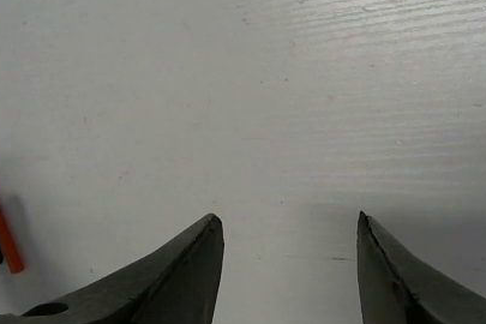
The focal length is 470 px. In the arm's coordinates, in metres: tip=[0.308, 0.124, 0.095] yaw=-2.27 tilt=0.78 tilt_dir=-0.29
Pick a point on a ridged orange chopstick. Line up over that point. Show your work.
Ridged orange chopstick: at (0, 226)
Going straight down, the gripper lands at: (360, 179)
Error right in the image ≈ -0.255 m
Error up in the image ≈ -0.052 m
Image right, in the arm's axes = (cos(yaw), sin(yaw)) = (cos(-2.27), sin(-2.27)) = (-0.644, -0.765)
Image up, in the arm's axes = (-sin(yaw), cos(yaw)) = (0.765, -0.644)
Move = error right * image right + error up * image up = -0.255 * (-0.644, -0.765) + (-0.052) * (0.765, -0.644) = (0.124, 0.229) m
New position = tip + move = (0.308, 0.124) + (0.124, 0.229) = (0.432, 0.353) m
Distance to move = sqrt(0.124^2 + 0.229^2) = 0.260 m
Lined up before the move (within 0.02 m)? 0.260 >= 0.02, so no
